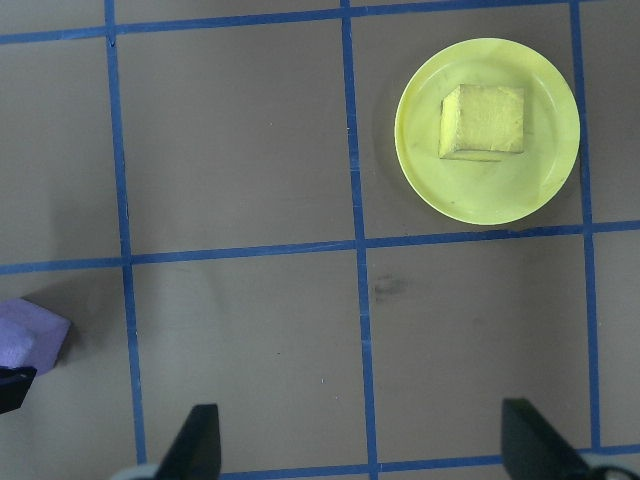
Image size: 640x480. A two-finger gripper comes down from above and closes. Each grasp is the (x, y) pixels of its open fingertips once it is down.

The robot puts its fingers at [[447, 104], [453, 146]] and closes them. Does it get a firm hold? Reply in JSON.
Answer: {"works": false, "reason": "too_narrow"}

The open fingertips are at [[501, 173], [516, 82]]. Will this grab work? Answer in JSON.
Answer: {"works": true}

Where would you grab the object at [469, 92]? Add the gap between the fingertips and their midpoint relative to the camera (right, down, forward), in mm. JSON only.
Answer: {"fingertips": [[469, 168], [477, 82]], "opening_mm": 82, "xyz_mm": [144, -110, 444]}

